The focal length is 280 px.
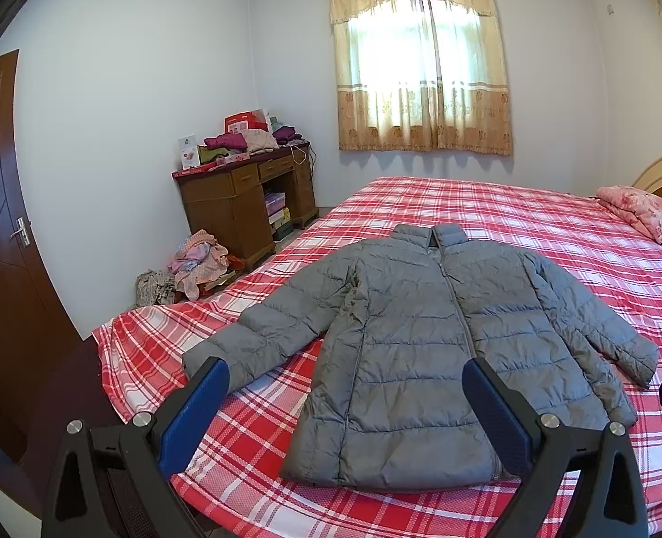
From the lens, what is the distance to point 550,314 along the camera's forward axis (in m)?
0.382

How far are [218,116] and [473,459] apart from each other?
8.721ft

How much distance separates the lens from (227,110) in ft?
7.010

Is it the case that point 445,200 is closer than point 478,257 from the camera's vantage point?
No

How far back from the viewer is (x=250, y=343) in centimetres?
42.7

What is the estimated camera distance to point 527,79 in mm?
1424

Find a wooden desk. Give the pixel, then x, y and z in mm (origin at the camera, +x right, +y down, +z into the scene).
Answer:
(246, 204), at (-580, -440, 1836)

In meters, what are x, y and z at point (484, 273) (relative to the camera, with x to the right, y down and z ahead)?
(0.314, 0.007, 0.519)

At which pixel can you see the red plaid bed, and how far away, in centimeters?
(571, 245), 61.9 centimeters

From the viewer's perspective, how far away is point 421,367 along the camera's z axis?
35.7 centimetres

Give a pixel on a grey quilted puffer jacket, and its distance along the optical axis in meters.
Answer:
(415, 351), 0.382 meters

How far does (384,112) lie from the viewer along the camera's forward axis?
205.3 centimetres

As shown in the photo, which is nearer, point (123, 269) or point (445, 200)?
point (445, 200)

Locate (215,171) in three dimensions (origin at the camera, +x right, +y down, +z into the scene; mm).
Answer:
(-754, -637, 1653)

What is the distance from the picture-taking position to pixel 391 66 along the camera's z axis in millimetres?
1830

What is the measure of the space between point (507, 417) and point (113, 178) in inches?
80.82

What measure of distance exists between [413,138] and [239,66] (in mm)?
1802

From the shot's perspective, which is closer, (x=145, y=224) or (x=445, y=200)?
(x=445, y=200)

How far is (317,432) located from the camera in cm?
28.8

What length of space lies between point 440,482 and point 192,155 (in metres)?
2.132
